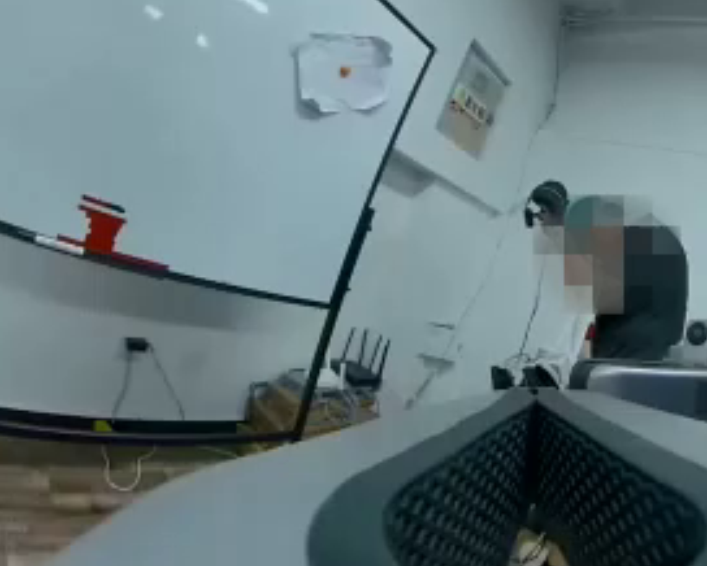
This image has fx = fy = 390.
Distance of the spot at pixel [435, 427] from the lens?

0.10 m

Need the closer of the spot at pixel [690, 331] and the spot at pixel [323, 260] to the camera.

the spot at pixel [690, 331]

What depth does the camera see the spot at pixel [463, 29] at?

1.69 m

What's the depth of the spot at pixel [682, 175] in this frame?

1.55 m

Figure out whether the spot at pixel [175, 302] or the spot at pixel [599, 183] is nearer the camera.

the spot at pixel [175, 302]

